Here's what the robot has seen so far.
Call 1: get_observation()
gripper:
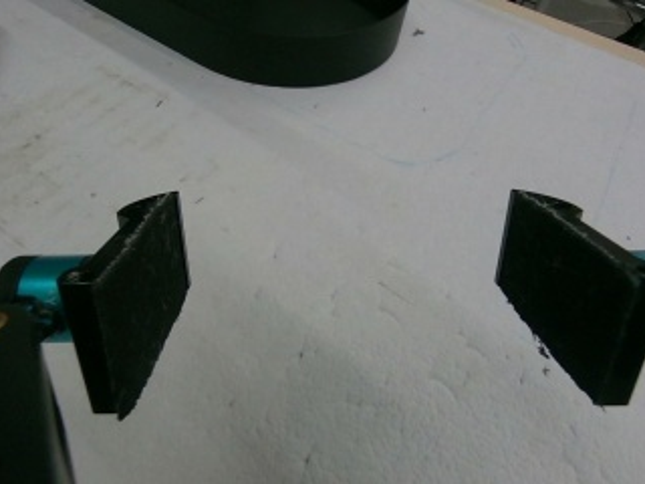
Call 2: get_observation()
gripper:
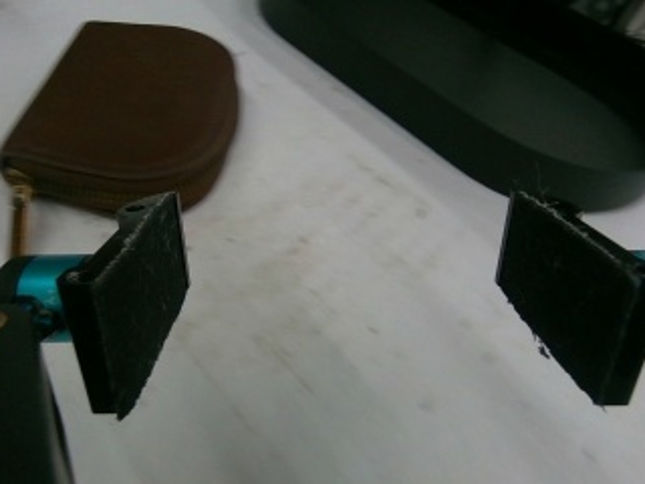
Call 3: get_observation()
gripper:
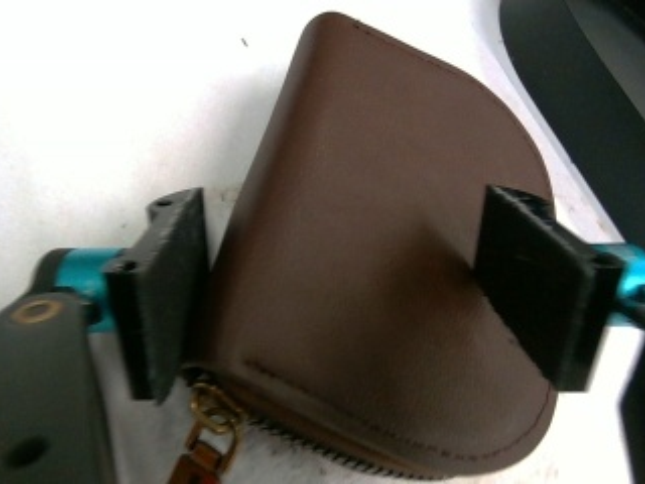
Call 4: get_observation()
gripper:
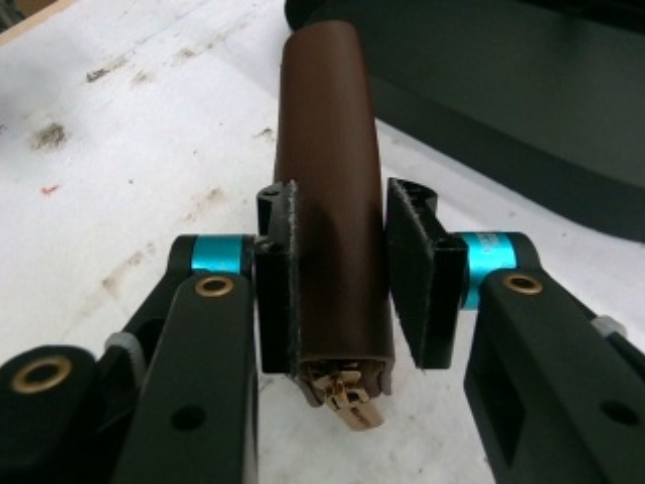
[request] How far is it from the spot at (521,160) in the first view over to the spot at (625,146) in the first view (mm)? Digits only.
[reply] 67
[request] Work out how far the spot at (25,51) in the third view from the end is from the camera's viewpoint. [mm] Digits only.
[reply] 242
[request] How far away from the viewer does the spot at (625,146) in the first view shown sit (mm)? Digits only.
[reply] 243
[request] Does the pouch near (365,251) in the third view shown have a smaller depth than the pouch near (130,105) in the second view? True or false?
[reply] True
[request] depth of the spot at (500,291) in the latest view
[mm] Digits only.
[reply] 76
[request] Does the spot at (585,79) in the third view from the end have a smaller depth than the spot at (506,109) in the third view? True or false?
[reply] False
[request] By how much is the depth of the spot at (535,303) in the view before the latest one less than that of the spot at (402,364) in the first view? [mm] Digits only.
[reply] 74
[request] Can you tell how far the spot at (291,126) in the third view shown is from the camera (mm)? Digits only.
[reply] 94
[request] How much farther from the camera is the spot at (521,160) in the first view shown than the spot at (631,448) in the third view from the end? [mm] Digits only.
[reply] 73
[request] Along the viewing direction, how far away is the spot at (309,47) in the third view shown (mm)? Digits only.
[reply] 105
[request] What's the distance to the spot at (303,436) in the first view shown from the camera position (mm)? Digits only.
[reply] 134
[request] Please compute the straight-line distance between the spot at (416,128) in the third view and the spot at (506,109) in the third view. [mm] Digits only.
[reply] 34
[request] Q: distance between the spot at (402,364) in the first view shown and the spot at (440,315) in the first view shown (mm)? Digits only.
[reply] 26
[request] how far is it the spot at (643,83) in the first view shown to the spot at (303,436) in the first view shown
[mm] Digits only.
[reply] 306
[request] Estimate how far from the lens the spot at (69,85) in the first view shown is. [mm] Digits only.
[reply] 222
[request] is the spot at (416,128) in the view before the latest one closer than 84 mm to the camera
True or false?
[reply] False
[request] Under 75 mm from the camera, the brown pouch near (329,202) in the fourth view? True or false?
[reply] False
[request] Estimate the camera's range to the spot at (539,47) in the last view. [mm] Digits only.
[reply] 252
